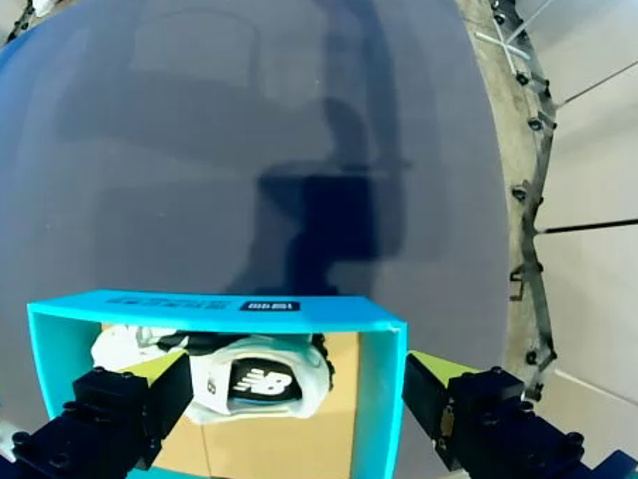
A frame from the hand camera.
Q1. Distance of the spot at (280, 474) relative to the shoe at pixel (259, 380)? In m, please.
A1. 0.196

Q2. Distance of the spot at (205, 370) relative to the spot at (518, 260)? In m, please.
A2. 1.438

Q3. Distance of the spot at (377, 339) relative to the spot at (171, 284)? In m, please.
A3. 0.256

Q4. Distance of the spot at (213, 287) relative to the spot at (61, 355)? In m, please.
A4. 0.219

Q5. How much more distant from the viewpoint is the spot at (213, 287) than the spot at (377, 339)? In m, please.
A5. 0.066

